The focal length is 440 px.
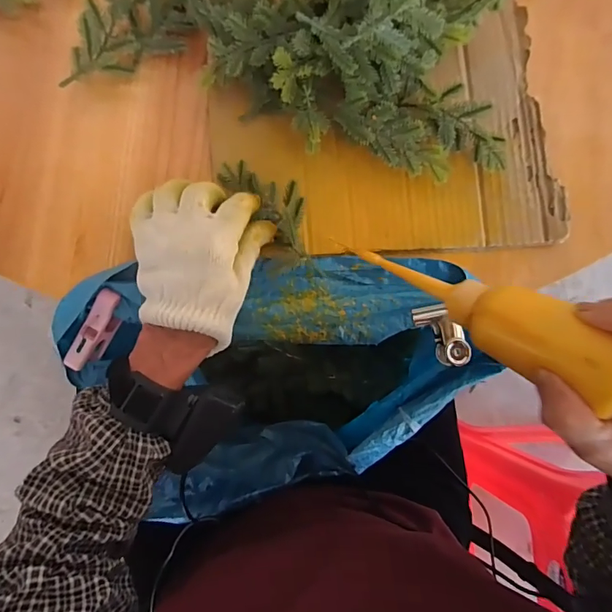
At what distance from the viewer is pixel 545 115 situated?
1.361ft

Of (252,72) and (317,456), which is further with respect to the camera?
(317,456)

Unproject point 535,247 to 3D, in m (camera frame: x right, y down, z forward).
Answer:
(0.204, -0.052, 0.390)

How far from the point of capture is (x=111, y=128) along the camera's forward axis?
0.383 m

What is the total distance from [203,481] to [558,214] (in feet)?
1.459

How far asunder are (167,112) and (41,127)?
10.9 cm

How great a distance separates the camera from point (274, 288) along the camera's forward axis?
1.229 ft

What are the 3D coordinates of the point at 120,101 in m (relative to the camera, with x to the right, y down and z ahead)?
(-0.164, -0.181, 0.388)

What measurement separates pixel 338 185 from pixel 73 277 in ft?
0.779

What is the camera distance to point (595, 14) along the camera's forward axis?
415mm

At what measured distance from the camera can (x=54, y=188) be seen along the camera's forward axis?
378 millimetres

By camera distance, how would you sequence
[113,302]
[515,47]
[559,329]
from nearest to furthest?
[559,329]
[113,302]
[515,47]

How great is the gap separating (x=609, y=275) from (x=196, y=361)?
123.1cm

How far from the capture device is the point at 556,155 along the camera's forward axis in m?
0.411

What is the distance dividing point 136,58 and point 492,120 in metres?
0.319

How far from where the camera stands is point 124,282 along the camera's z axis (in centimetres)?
35.5

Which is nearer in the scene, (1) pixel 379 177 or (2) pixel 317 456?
(1) pixel 379 177

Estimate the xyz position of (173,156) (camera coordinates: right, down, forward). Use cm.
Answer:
(-11.5, -13.0, 38.3)

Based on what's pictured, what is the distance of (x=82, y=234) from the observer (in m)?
0.372

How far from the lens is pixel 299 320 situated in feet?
1.191

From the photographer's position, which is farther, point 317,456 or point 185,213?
point 317,456

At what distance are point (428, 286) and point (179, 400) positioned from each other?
198 millimetres

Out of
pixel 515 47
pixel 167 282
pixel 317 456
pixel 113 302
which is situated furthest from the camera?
pixel 317 456
